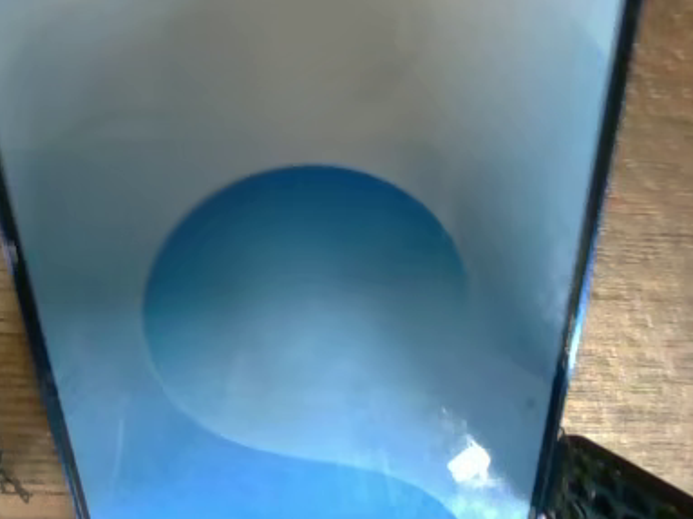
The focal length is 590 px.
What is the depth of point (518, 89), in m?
0.073
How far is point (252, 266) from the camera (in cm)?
7.9
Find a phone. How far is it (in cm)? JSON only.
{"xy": [297, 111], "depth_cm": 7.2}
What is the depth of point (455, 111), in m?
0.073
